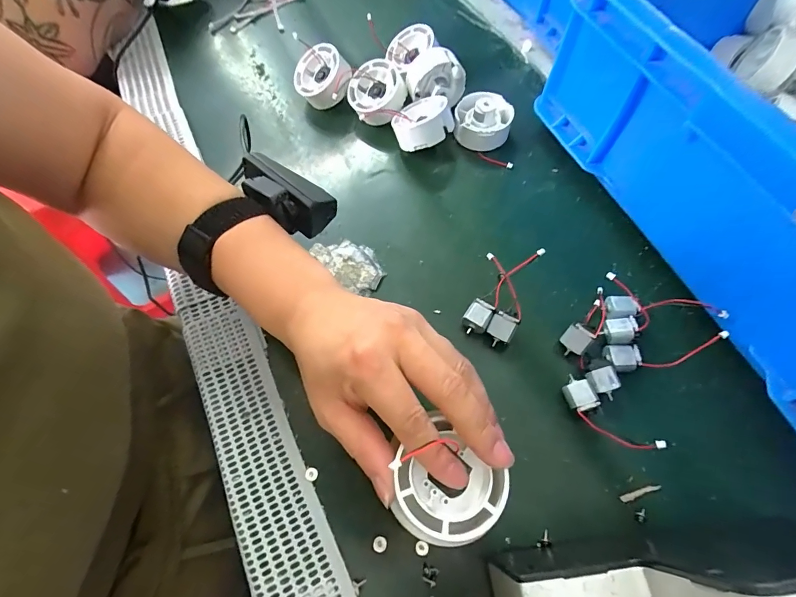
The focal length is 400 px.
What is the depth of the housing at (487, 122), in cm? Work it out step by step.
Edges: (453, 113), (514, 113)
True size ≈ 6.0 cm
Size in the image = 514 - 453 = 61 px
Distance from the camera = focal length · true size / size in the image = 400 · 6.0 / 61 = 39.3 cm
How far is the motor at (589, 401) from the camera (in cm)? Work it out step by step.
Edges: (570, 374), (645, 449)
True size ≈ 6.9 cm
Size in the image = √((645 - 570)² + (449 - 374)²) = 106 px
Distance from the camera = focal length · true size / size in the image = 400 · 6.9 / 106 = 26.0 cm
